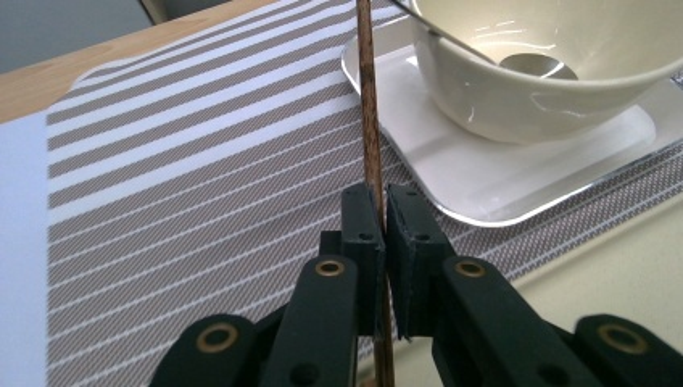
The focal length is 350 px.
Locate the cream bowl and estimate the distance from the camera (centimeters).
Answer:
[516, 97], 13.6 centimeters

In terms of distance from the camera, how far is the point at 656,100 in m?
0.19

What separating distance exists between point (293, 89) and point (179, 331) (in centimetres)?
15.4

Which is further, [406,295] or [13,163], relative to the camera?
[13,163]

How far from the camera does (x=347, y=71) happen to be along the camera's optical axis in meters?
0.22

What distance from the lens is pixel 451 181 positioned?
181 millimetres

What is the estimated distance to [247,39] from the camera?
10.18 inches

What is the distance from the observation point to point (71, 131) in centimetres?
22.5

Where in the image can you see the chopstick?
(369, 113)

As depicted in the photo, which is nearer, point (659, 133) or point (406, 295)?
point (406, 295)

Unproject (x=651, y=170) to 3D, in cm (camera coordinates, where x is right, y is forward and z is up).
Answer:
(15.7, 17.6, 1.2)

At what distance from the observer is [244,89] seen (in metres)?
0.23

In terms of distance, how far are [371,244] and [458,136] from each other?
0.459ft

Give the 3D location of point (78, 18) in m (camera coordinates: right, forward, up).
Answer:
(-0.778, 1.022, 0.516)

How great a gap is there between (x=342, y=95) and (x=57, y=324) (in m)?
0.19

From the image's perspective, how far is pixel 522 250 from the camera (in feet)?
0.53

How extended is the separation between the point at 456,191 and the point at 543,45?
109 mm

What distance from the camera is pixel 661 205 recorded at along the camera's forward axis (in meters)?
0.16

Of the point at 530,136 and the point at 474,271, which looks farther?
the point at 530,136
